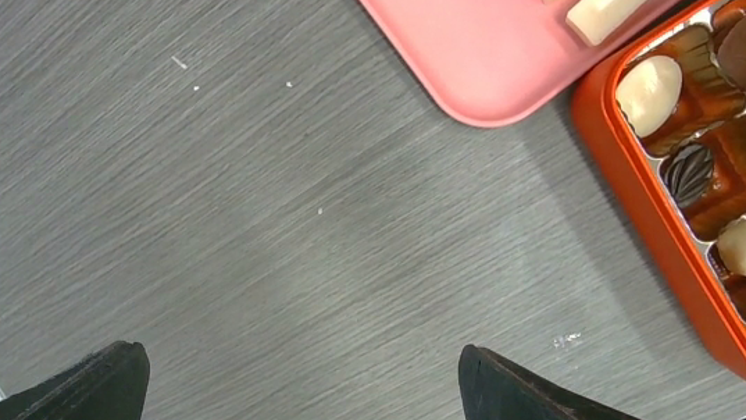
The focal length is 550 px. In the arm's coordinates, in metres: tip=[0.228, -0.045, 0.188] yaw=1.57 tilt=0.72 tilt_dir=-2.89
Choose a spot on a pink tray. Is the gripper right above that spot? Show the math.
Pink tray: at (461, 11)
Going straight down, the gripper lands at: (369, 264)
Gap right in the image ~ 0.047 m
Gap up in the image ~ 0.133 m
Image right, in the arm's axes = (cos(yaw), sin(yaw)) = (cos(1.57), sin(1.57)) = (0.001, 1.000)
Image up, in the arm's axes = (-sin(yaw), cos(yaw)) = (-1.000, 0.001)
Move = gap right * image right + gap up * image up = 0.047 * (0.001, 1.000) + 0.133 * (-1.000, 0.001) = (-0.133, 0.047) m
New position = tip + move = (0.228, -0.045) + (-0.133, 0.047) = (0.095, 0.002) m
Length of the move = sqrt((-0.133)**2 + 0.047**2) = 0.141 m
Lined up (within 0.02 m)? 0.141 >= 0.02, so no
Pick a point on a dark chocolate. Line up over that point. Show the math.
Dark chocolate: at (688, 171)
Going straight down, the gripper lands at: (369, 264)
Gap right in the image ~ 0.155 m
Gap up in the image ~ 0.052 m
Image right, in the arm's axes = (cos(yaw), sin(yaw)) = (cos(1.57), sin(1.57)) = (0.001, 1.000)
Image up, in the arm's axes = (-sin(yaw), cos(yaw)) = (-1.000, 0.001)
Move = gap right * image right + gap up * image up = 0.155 * (0.001, 1.000) + 0.052 * (-1.000, 0.001) = (-0.052, 0.155) m
New position = tip + move = (0.228, -0.045) + (-0.052, 0.155) = (0.176, 0.110) m
Length of the move = sqrt((-0.052)**2 + 0.155**2) = 0.163 m
Lined up before the move (within 0.02 m)? 0.163 >= 0.02, so no
